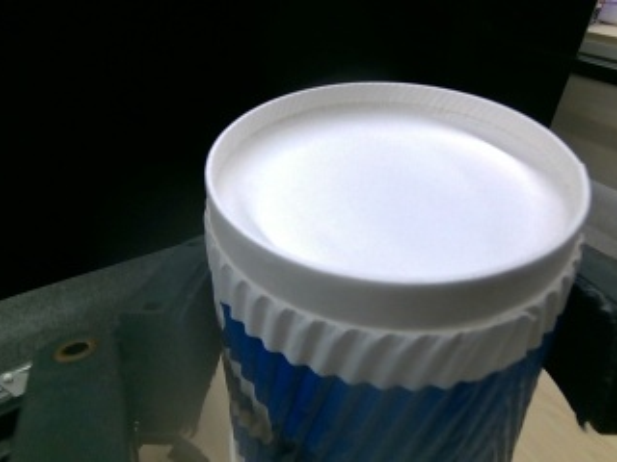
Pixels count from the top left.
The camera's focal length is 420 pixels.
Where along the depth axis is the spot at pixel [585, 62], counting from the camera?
Around 107.1cm.

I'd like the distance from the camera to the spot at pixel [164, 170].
Around 114.6cm.

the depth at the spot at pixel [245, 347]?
Around 6.7cm.

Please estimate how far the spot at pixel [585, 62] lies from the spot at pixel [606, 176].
Around 58.1cm.

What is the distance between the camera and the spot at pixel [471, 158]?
Around 8.0cm.

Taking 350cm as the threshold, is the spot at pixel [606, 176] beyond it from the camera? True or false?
False.

